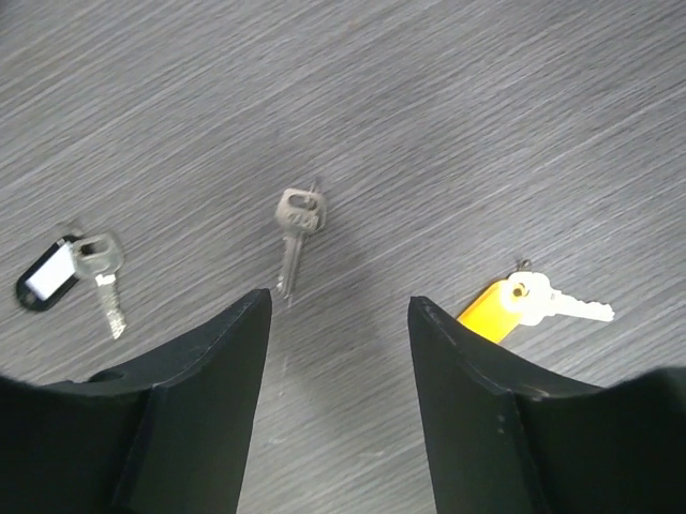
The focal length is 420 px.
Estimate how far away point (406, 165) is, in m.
0.207
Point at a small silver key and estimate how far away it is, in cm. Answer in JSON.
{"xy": [99, 254], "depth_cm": 21.4}
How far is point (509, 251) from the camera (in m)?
0.204
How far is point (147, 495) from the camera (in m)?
0.067
